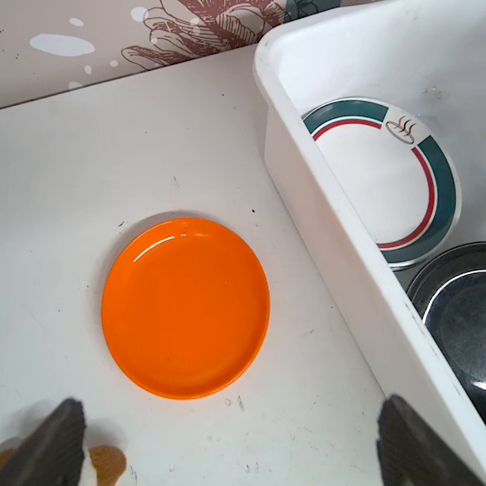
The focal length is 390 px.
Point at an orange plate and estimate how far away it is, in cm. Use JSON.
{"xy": [183, 304], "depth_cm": 36.6}
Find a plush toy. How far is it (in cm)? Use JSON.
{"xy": [106, 464], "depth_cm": 29.5}
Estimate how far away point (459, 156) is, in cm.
46.4
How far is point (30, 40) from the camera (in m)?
0.418
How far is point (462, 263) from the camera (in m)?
0.354
